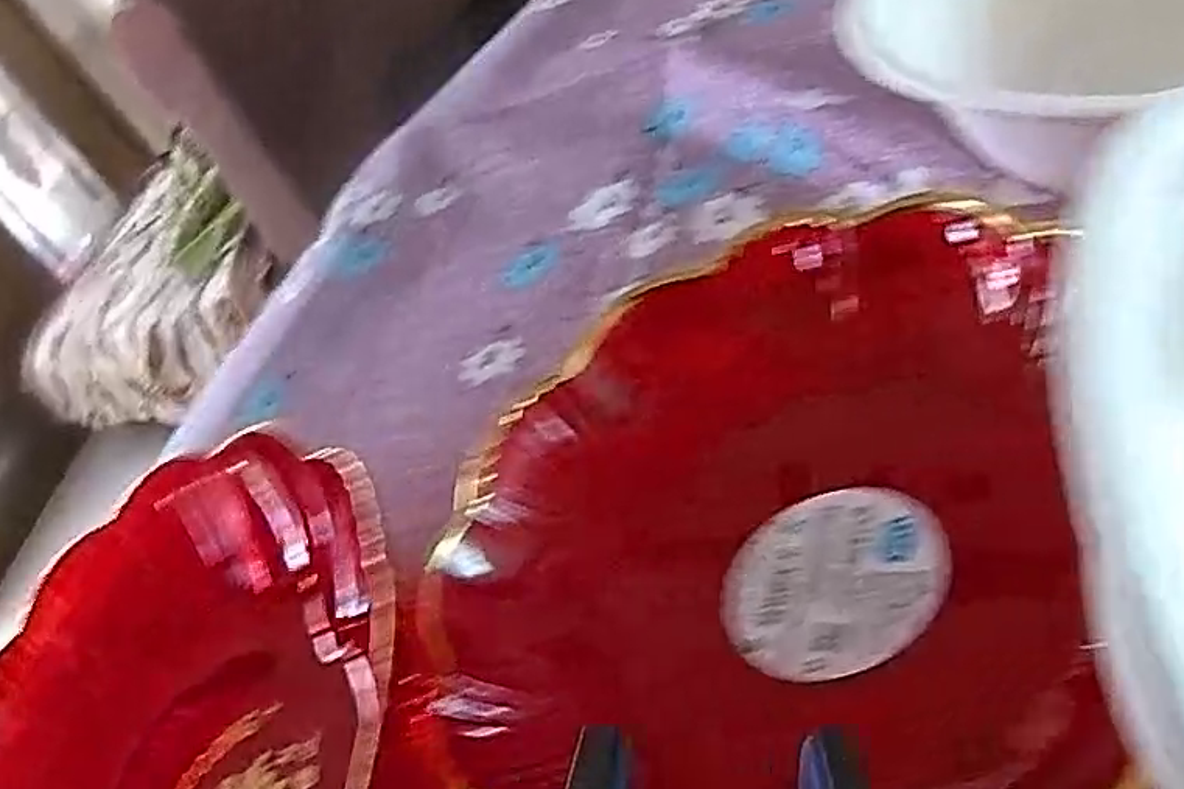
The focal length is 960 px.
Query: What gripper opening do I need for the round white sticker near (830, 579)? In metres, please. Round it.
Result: Around 0.05 m, I'd say.
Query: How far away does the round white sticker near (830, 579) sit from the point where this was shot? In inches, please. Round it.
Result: Somewhere near 8 in.
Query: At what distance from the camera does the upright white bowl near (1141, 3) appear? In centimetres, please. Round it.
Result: Depth: 24 cm.
